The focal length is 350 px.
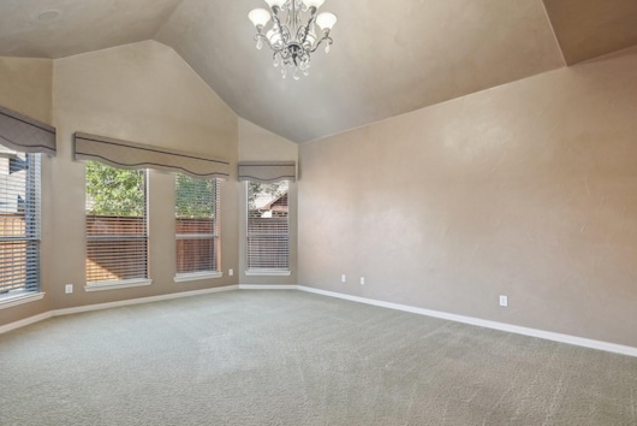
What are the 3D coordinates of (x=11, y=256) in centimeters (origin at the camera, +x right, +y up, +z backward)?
(-361, -52, -395)

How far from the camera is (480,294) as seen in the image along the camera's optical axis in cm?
426

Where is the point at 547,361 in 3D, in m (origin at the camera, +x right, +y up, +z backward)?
(2.00, -1.31, -3.14)

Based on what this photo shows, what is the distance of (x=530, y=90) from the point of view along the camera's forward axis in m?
3.96

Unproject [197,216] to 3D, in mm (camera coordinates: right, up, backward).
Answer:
(-2100, -60, -6012)

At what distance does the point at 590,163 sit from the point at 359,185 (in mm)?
2855

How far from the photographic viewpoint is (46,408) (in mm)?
2150

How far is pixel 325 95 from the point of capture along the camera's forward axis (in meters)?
5.19

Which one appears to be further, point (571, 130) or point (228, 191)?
point (228, 191)

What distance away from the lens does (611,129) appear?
3512 millimetres

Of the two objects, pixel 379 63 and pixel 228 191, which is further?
pixel 228 191

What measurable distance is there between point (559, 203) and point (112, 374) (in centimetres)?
446

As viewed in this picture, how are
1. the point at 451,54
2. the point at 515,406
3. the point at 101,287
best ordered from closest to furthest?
the point at 515,406, the point at 451,54, the point at 101,287

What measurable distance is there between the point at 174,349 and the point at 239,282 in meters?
3.20

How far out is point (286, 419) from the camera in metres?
2.10

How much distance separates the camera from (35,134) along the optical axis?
4.07m

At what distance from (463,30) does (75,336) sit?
5133mm

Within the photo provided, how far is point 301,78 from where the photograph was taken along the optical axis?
5.03m

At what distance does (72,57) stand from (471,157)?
528 centimetres

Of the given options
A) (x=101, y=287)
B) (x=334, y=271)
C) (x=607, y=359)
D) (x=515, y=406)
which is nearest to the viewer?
(x=515, y=406)

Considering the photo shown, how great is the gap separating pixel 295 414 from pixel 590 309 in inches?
123

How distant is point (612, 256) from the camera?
3.45 m

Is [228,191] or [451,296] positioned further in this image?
[228,191]
